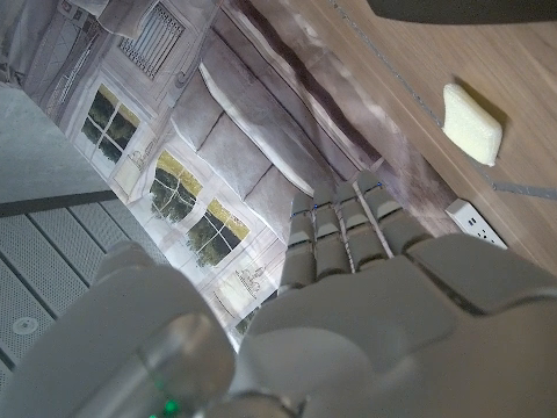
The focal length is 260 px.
How far away from the viewer does the surface at (43, 180) sit? A rough figure will do.
Answer:
around 153 centimeters
How far away from the viewer does the surface at (209, 256) sit? A rough figure will do.
Answer:
around 91 centimeters
How far away from the viewer does the surface at (501, 203) sit? A rough figure will do.
Answer:
around 40 centimeters
How far away from the viewer does the surface at (270, 295) sit? A rough figure will do.
Answer:
around 86 centimeters
How far away from the viewer does the surface at (254, 143) sit? A rough figure will do.
Answer:
around 73 centimeters
How far away from the viewer does the surface at (550, 148) sit? A rough figure will do.
Answer:
around 21 centimeters
